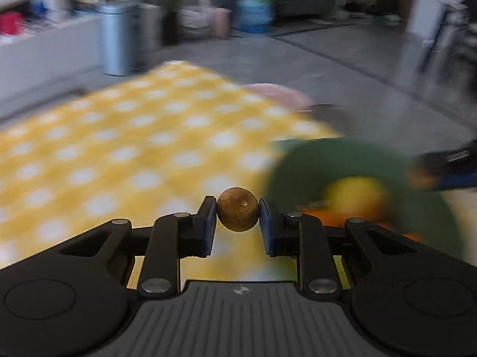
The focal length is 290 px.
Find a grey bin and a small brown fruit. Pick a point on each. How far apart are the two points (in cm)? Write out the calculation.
Grey bin: at (120, 25), depth ≈ 128.1 cm
Small brown fruit: at (236, 205), depth ≈ 13.0 cm
Difference across the image ≈ 85.8 cm
Depth difference = 128.1 − 13.0 = 115.1 cm
Straight-line distance = √(difference across the image² + depth difference²) = √(85.8² + 115.1²) = 143.6 cm
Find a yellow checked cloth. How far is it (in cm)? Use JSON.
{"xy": [139, 150], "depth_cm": 35.3}
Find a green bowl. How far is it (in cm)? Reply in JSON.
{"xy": [314, 164], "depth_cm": 28.6}
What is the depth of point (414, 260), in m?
0.06
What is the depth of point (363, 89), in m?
1.62
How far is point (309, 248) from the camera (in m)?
0.08
